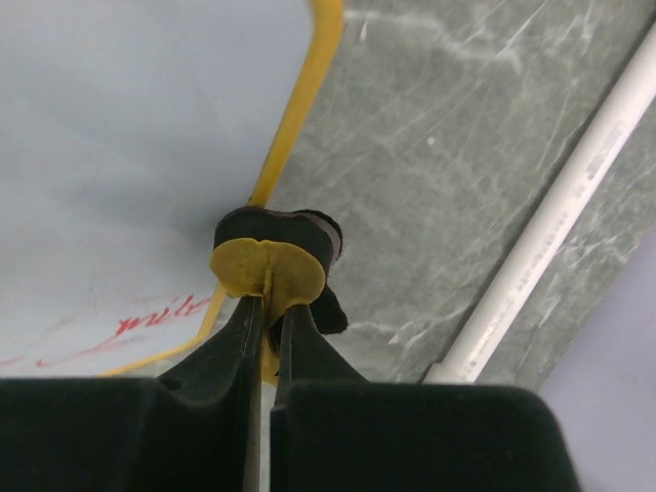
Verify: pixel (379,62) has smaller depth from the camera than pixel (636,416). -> Yes
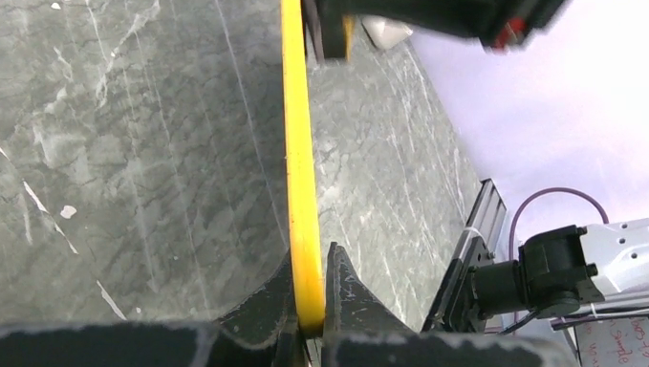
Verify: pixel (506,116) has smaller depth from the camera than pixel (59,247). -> No
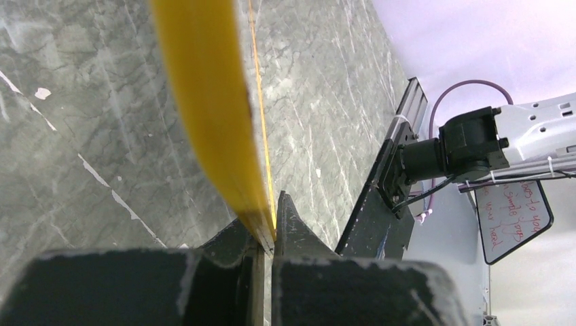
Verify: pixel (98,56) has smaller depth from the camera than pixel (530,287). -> Yes
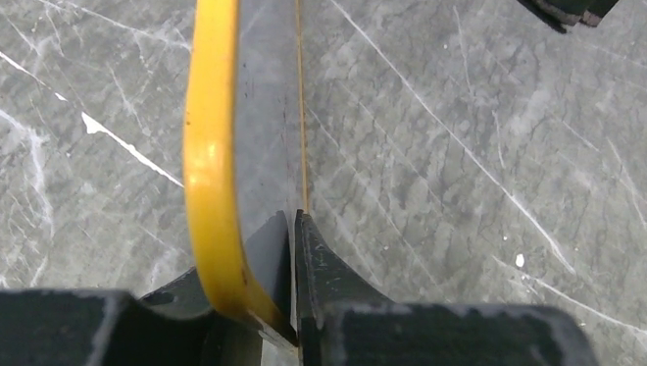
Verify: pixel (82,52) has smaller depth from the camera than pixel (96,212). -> No
